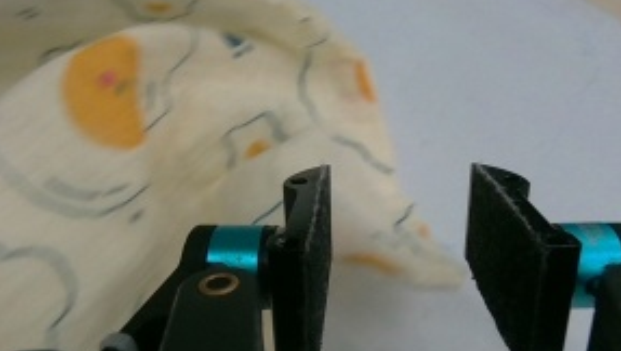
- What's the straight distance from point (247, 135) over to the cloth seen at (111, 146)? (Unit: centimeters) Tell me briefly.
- Somewhere around 3.6 cm.
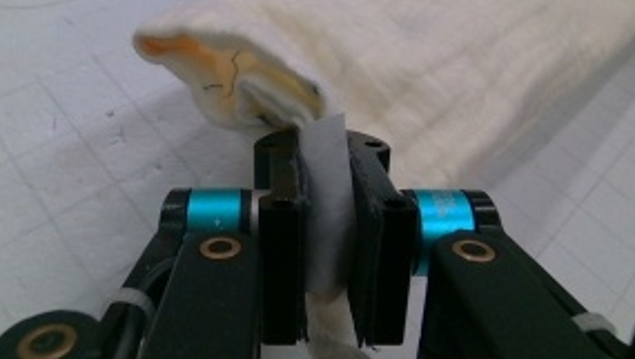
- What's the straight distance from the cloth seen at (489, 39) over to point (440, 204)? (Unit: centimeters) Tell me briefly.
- Somewhere around 10.5 cm.
